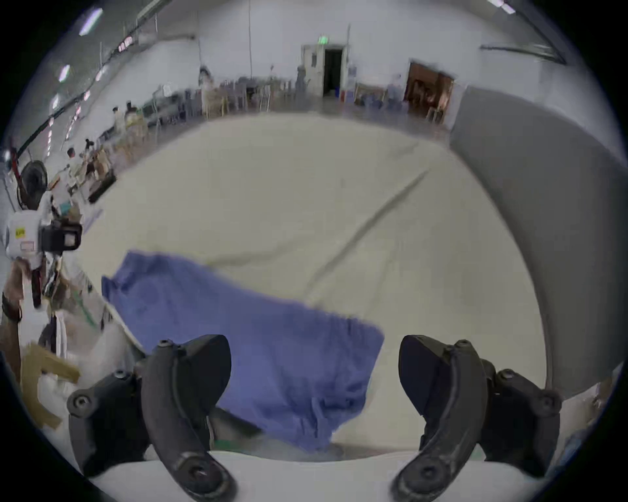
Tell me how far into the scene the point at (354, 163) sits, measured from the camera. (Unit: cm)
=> about 59.4 centimeters
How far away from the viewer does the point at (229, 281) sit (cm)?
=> about 31.3 centimeters
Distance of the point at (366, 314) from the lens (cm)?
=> about 28.3 centimeters
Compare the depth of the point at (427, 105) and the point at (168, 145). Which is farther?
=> the point at (427, 105)
